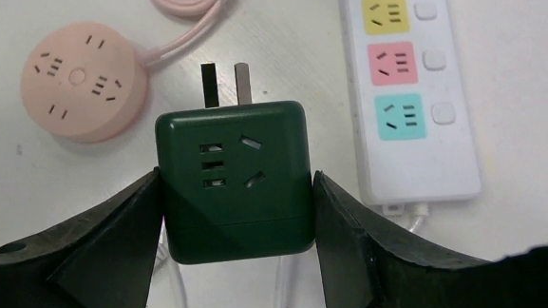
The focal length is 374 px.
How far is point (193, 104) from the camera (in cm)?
32.1
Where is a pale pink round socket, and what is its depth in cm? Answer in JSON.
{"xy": [82, 92], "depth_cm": 30.3}
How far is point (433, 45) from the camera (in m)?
0.28
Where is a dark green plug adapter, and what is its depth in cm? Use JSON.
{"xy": [232, 185], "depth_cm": 13.4}
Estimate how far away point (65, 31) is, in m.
0.32
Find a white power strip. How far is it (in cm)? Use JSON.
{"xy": [406, 51], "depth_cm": 28.2}
